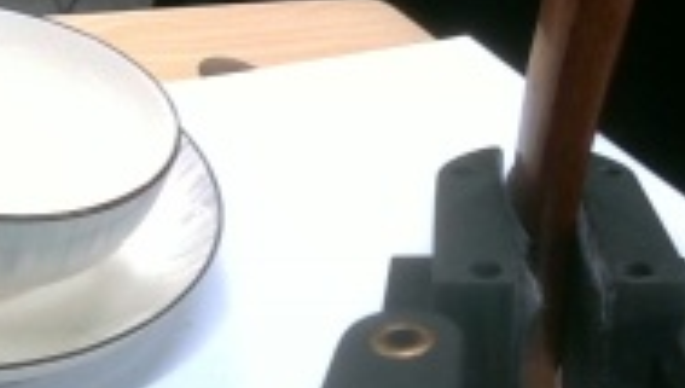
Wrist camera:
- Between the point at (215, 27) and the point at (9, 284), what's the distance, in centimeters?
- ~35.1 cm
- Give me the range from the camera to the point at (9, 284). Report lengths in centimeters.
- ~25.8 cm
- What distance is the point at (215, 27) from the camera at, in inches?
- ~22.7 in
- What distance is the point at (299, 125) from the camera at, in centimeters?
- ~47.3 cm
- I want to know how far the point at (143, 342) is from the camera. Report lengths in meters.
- ~0.312 m
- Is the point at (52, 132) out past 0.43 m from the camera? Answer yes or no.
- no
